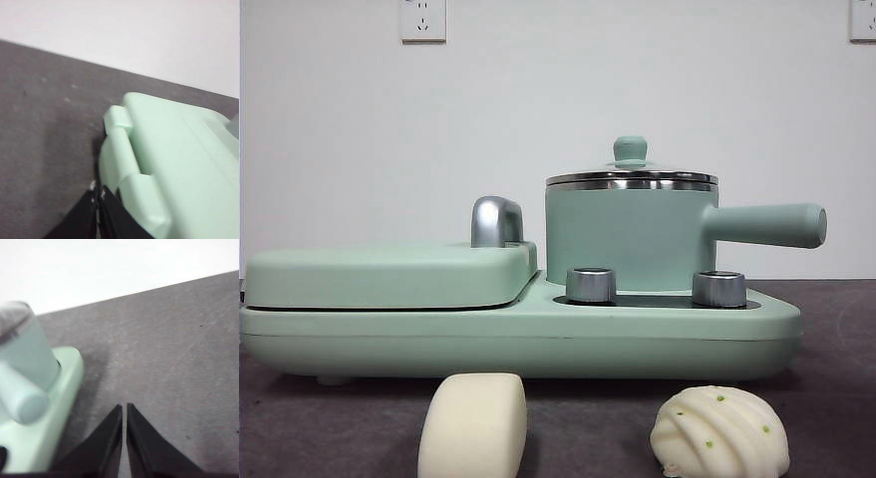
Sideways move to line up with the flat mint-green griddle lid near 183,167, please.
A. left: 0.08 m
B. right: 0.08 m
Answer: B
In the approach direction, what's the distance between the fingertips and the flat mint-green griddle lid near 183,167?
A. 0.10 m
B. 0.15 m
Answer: A
